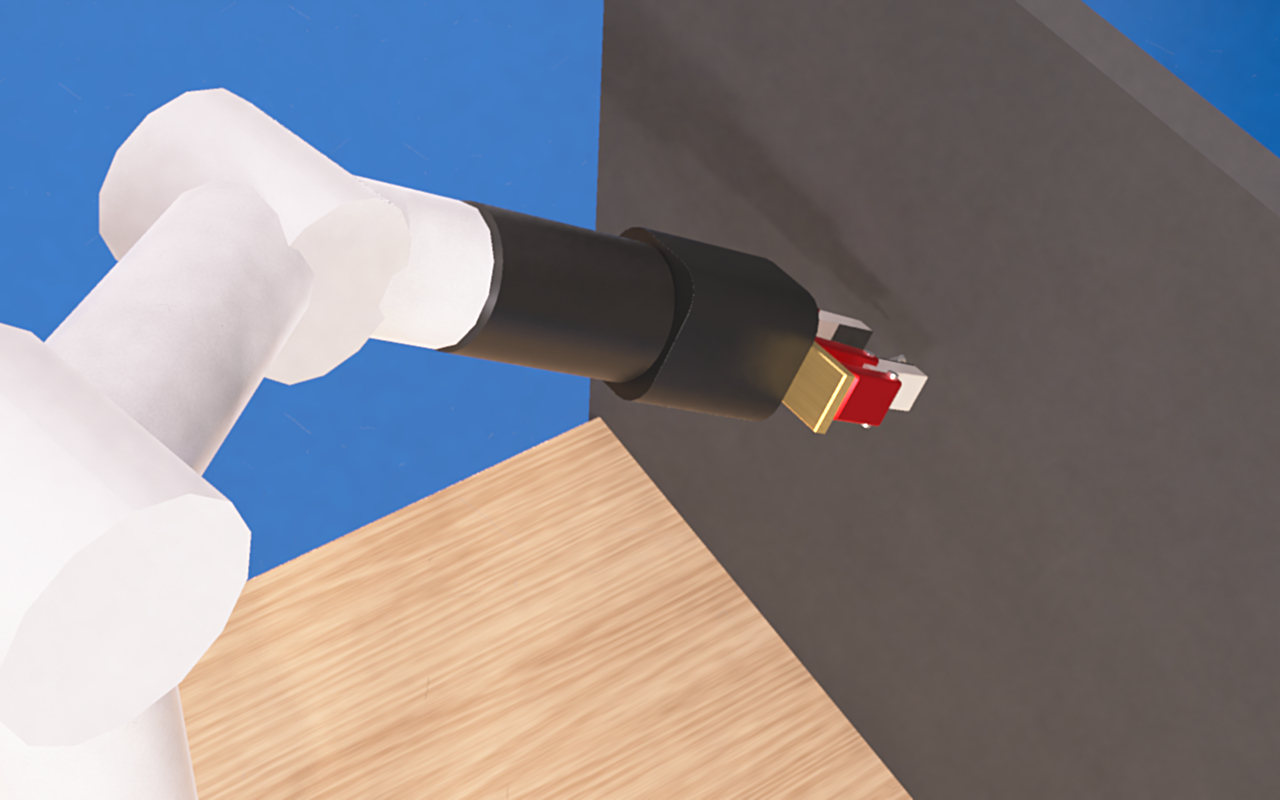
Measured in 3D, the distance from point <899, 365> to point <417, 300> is 226 mm.
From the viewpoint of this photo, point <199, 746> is 960 mm away.
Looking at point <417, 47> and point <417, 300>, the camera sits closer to point <417, 300>.
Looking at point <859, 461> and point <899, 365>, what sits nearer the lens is point <899, 365>.
